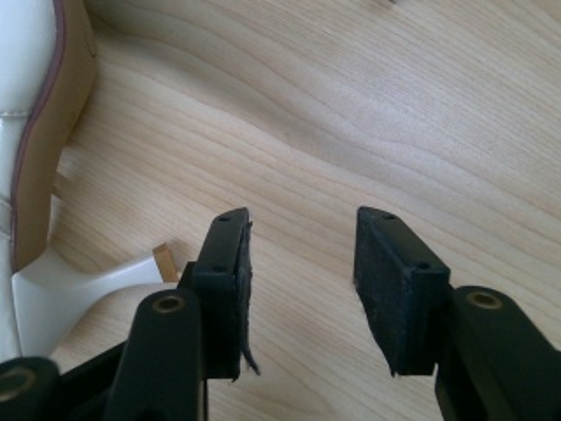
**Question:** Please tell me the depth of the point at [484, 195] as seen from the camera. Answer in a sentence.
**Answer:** The camera is 184 mm from the point at [484, 195].

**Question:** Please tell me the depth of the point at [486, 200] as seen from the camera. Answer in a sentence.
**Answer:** The camera is 184 mm from the point at [486, 200].

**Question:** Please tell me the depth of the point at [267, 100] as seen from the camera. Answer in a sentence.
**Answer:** The camera is 182 mm from the point at [267, 100].

